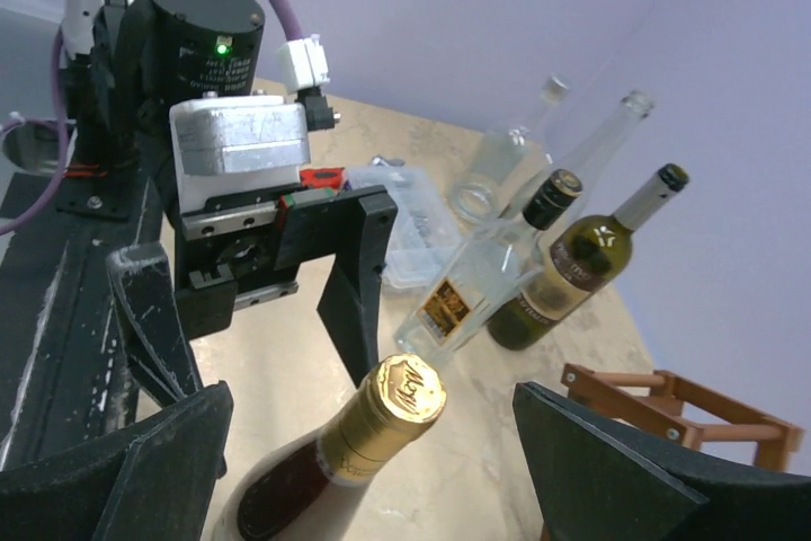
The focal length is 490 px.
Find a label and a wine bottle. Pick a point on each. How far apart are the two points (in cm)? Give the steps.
Label: at (443, 315), depth ≈ 50.2 cm
Wine bottle: at (482, 275), depth ≈ 45.3 cm
Gap across the image ≈ 5.0 cm
Depth gap = 50.2 − 45.3 = 4.9 cm
Total distance = √(gap across the image² + depth gap²) = √(5.0² + 4.9²) = 7.0 cm
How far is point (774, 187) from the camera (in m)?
0.631
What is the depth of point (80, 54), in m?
0.445
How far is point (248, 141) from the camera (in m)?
0.180
